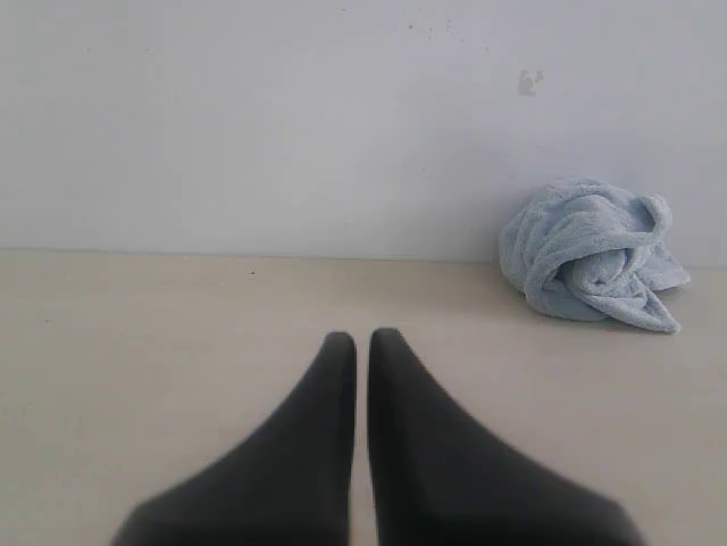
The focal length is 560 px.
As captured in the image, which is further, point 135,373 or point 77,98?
point 77,98

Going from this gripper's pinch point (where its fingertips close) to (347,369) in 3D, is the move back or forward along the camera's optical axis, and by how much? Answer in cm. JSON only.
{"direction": "back", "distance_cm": 2.3}

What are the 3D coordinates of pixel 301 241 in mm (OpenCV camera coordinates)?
(-73, -7, 684)

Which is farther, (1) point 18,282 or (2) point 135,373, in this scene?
(1) point 18,282

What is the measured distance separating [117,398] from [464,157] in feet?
1.462

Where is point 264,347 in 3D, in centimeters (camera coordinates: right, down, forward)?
(-8.7, 9.0, 50.2)

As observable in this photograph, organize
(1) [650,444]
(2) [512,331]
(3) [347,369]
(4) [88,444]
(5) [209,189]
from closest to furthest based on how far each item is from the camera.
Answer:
(3) [347,369]
(4) [88,444]
(1) [650,444]
(2) [512,331]
(5) [209,189]

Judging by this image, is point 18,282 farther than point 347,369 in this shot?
Yes

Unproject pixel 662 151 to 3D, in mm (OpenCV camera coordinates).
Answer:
(368, -117, 690)

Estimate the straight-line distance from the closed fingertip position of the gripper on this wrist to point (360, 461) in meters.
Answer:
0.292

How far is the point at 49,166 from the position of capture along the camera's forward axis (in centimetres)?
61.1

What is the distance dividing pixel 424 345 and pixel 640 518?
220mm

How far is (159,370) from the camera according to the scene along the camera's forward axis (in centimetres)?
46.4

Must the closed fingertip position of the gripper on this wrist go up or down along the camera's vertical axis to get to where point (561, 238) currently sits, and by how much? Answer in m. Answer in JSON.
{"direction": "up", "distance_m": 0.042}

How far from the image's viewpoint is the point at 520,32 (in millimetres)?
612

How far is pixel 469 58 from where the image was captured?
2.025ft

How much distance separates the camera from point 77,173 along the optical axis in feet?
2.026

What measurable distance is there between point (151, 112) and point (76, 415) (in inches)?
12.87

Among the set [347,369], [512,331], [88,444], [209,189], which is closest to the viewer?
[347,369]

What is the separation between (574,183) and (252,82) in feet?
1.300

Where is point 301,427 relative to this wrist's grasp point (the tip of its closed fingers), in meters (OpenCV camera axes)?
(-0.010, -0.007, -0.043)

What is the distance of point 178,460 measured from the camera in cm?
37.7

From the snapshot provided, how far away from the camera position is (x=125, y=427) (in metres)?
0.402

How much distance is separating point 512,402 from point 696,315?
1.019 ft

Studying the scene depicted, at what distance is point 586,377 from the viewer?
1.657 ft

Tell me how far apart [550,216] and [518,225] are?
0.143 feet

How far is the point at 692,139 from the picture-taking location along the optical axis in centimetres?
68.7
